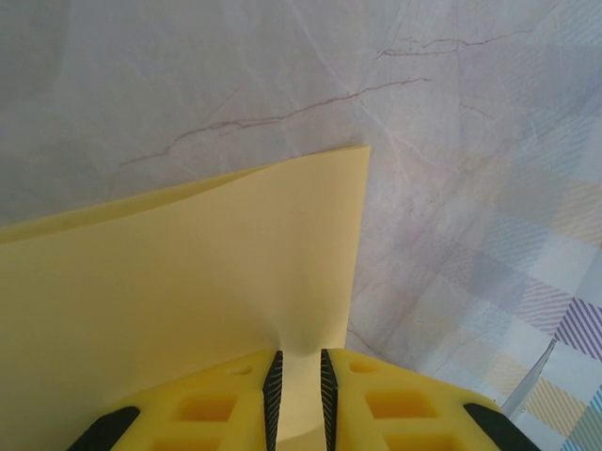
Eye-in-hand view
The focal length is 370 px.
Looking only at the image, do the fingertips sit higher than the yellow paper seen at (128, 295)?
no

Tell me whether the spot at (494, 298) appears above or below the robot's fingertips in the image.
above

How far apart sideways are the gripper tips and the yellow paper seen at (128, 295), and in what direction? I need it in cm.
left: 2.7 cm

